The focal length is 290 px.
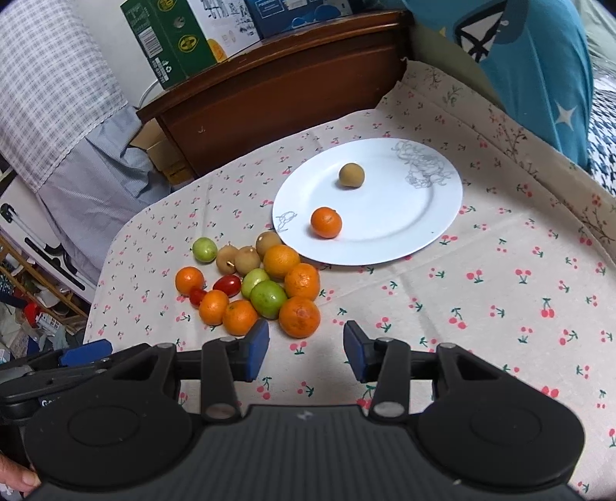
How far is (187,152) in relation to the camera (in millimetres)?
496

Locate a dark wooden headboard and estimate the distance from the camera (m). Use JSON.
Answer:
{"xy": [277, 88], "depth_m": 0.415}

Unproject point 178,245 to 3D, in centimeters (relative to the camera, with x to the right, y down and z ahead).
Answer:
(-17.5, -1.8, 37.0)

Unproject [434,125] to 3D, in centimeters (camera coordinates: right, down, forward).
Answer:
(17.5, -18.0, 33.0)

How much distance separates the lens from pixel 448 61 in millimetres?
268

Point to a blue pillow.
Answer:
(539, 57)

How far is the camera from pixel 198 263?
1.078 feet

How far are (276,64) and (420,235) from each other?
1.166 ft

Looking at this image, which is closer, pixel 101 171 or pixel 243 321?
pixel 243 321

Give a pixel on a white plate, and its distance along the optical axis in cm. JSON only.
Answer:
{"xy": [389, 236], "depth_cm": 25.4}

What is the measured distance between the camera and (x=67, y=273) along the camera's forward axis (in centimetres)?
70.8

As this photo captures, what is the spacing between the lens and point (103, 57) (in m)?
0.555

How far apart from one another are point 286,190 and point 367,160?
0.109 metres

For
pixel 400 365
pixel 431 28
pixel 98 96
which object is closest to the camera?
pixel 400 365

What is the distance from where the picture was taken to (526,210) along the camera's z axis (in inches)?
8.50

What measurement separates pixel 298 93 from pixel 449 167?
0.286 metres

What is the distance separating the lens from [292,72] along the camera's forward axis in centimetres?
39.3

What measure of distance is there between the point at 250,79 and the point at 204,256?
0.305 m

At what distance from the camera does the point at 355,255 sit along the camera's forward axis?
0.806 feet

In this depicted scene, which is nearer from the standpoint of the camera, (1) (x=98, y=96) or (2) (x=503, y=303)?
(2) (x=503, y=303)
